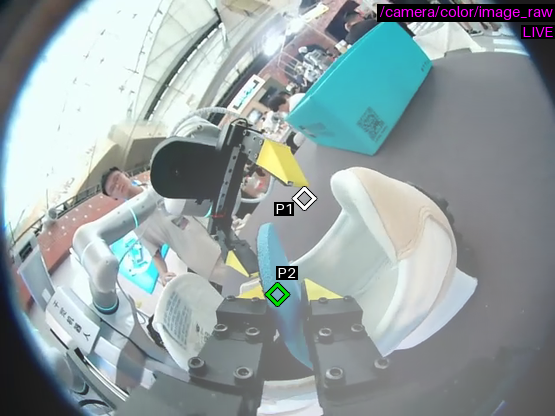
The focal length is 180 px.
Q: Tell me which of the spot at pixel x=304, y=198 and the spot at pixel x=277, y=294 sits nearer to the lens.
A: spot at pixel x=277, y=294
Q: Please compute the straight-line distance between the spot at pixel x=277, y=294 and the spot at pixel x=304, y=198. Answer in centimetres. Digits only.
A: 36.5
